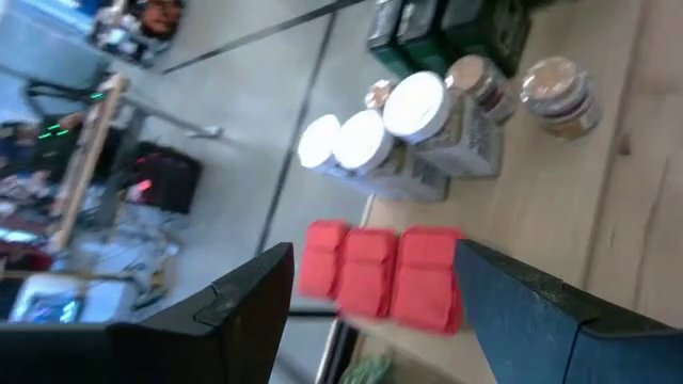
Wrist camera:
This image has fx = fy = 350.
If the photo were read like a map with north at the top, which of the white-lidded jar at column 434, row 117 or the red lid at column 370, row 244 would be further south?
A: the white-lidded jar
B: the red lid
B
Which direction, left or right, would the white-lidded jar travel in this view if relocated farther from the gripper on the same side?
A: right
B: left
A
If the image were displayed upside down on a monitor, which of the white-lidded jar or the red lid would a viewer see further up the screen?
A: the white-lidded jar
B: the red lid
B
